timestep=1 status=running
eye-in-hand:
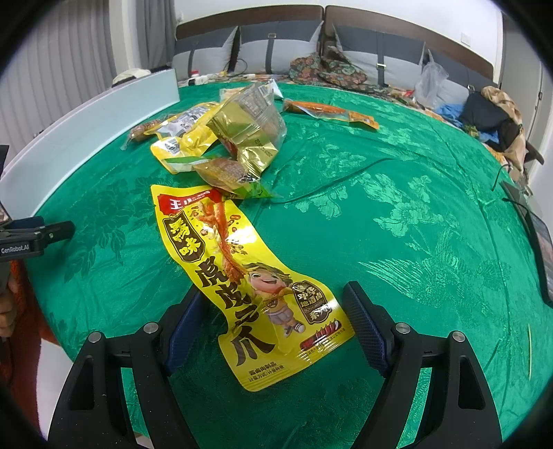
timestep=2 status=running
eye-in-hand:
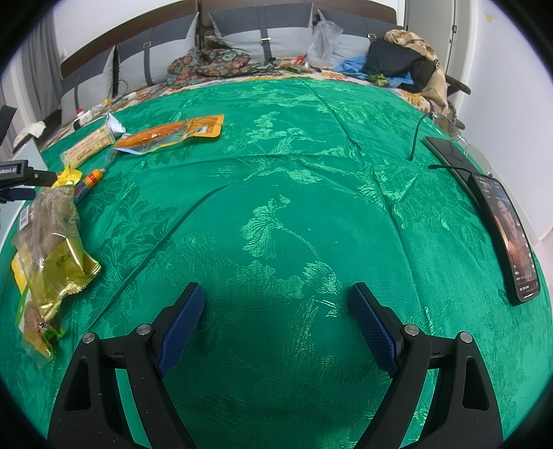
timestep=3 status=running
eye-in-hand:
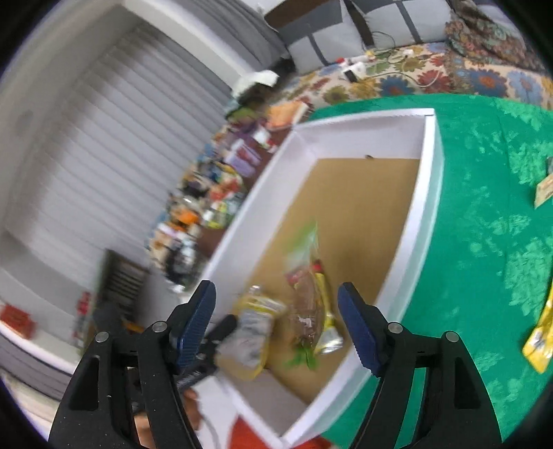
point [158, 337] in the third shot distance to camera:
2.7 inches
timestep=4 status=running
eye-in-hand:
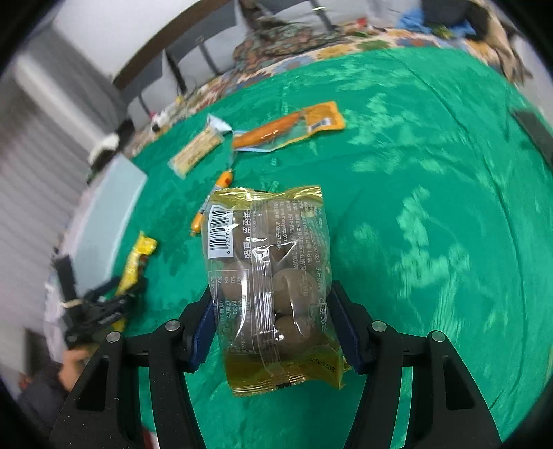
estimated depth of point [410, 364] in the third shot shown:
2.1 inches
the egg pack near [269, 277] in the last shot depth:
3.7 inches
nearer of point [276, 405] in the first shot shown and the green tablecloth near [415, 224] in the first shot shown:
point [276, 405] in the first shot shown
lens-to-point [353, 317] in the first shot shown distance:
3.9 inches
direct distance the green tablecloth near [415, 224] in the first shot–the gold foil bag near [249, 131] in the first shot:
6.6 inches
